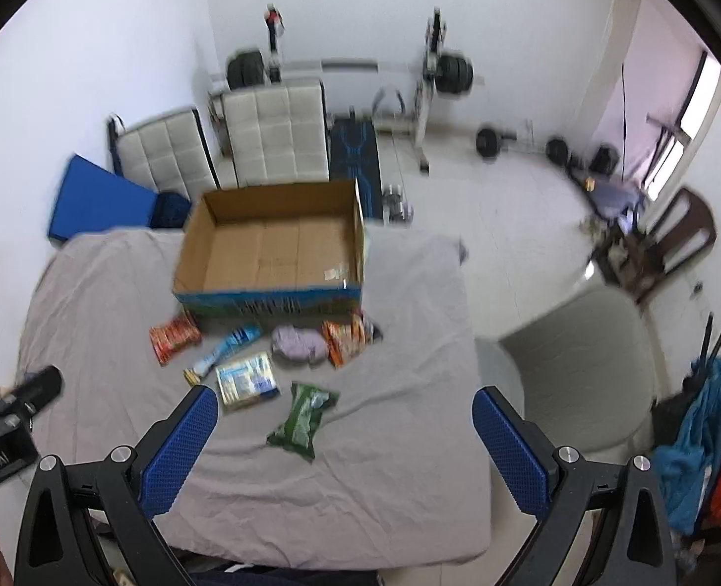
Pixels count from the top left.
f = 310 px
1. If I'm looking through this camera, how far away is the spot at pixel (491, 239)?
1.58 m
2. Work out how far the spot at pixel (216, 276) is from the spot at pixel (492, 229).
1.51 m
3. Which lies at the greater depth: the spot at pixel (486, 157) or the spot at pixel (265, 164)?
the spot at pixel (486, 157)
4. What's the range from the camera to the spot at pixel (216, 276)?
0.59 m
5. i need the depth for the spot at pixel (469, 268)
1.47 m
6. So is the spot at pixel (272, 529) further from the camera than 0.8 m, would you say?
no
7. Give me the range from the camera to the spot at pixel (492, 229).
1.62 m
